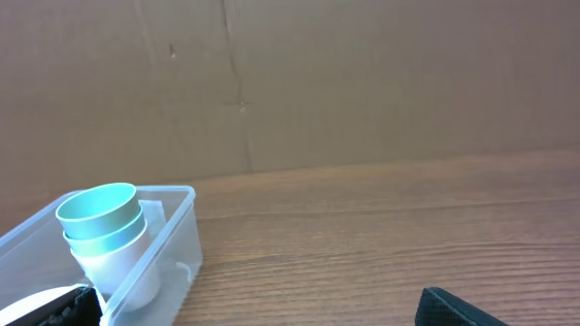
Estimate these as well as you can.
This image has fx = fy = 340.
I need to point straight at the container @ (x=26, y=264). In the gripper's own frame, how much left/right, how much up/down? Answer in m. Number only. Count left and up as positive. (0.25, -0.16)
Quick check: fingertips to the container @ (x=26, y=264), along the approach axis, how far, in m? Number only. 0.22
